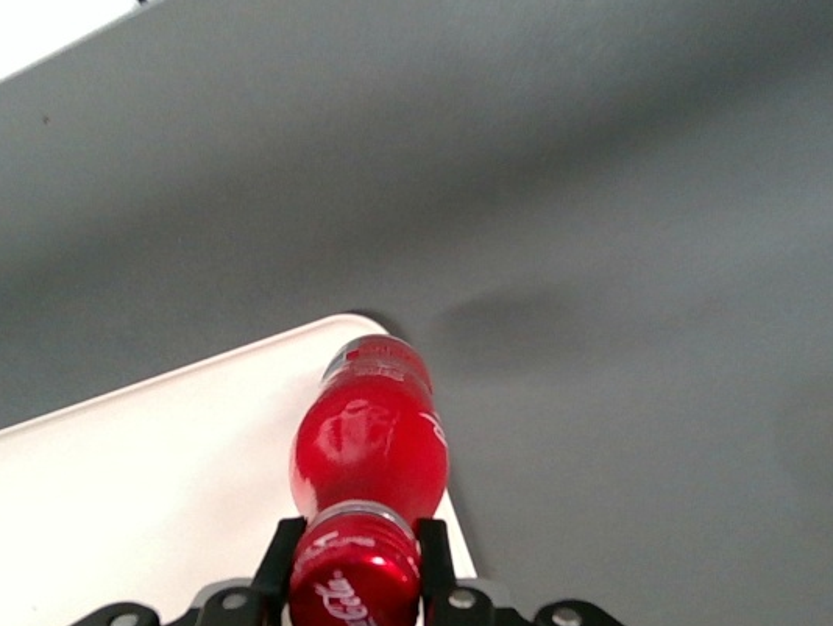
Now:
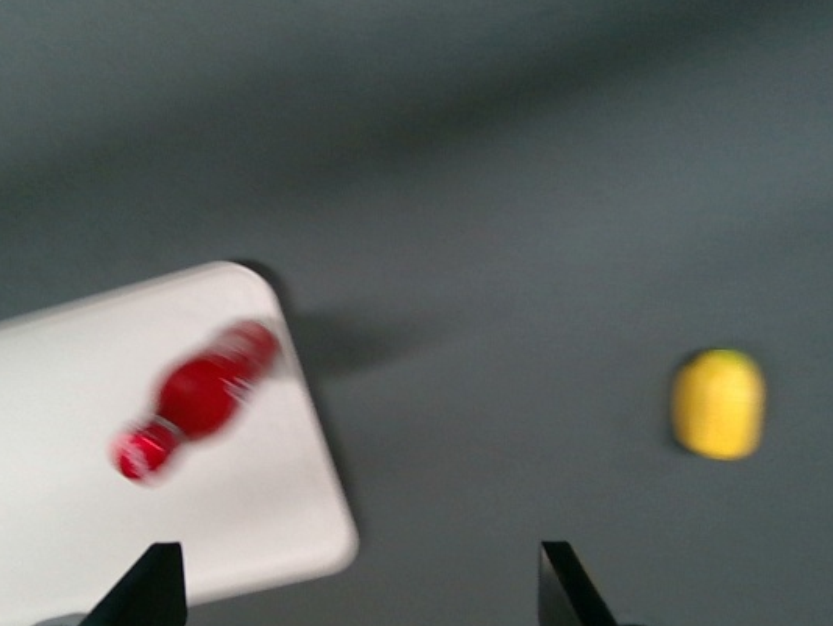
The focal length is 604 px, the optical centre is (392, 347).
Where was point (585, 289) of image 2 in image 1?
[763, 317]
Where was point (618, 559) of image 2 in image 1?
out of view
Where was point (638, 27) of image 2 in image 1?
[805, 22]
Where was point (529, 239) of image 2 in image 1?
[696, 265]
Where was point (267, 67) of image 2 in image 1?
[392, 94]
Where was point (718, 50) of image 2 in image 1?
out of view
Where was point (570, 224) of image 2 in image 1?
[741, 244]
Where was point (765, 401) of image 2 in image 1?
out of view
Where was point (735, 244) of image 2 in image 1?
out of view
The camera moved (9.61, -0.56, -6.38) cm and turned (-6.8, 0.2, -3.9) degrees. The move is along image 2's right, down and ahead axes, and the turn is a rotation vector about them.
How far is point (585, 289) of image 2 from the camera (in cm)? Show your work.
Match in image 1: (763, 317)
Lens distortion: small
Corrected for the turn = (763, 317) rotated by (6.8, -0.2, 3.9) degrees = (768, 270)
Shift in x = 768 − 585 = 183 px
Pixels from centre = 768 − 392 = 376 px
Depth = (focal length × move right − pixels from centre × move ahead) / shift = (604 × 9.61 − 376 × (-6.38)) / 183 = (5804.44 − (-2398.88)) / 183 = 8203.32 / 183 = 44.8 cm
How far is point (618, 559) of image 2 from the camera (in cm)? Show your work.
Match in image 1: out of view, so can't triangulate
Depth by eye ≈ 49.8 cm
